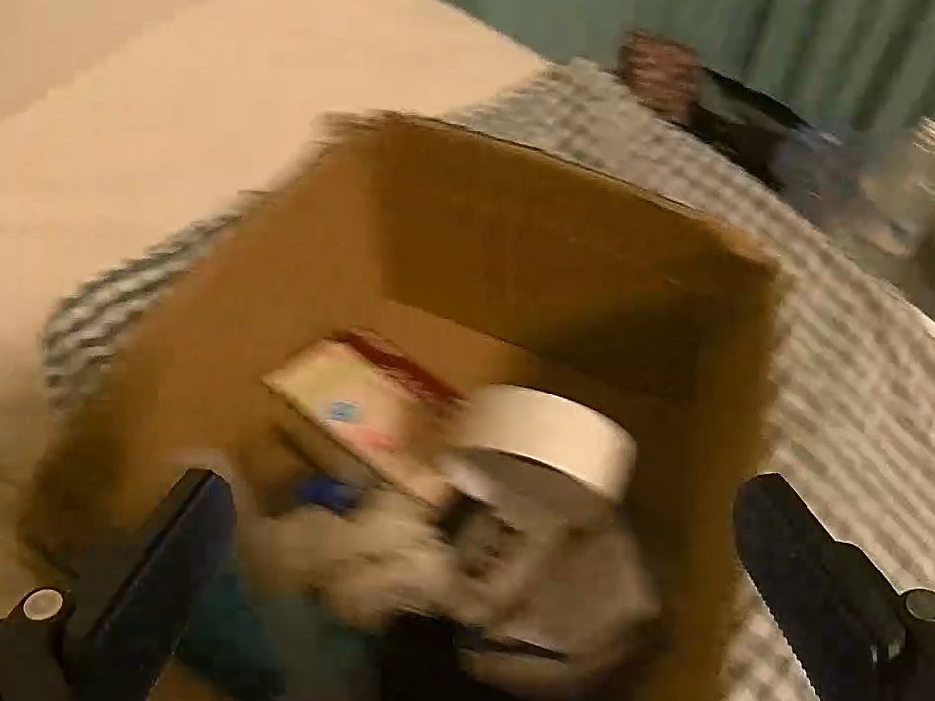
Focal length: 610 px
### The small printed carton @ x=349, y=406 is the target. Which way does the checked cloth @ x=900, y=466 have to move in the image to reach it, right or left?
Left.

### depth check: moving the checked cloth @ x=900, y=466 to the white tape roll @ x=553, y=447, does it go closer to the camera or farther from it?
Closer.

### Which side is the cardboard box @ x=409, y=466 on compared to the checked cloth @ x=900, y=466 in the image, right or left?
Left.

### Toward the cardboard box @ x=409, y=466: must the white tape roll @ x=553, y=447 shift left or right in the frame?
Left.

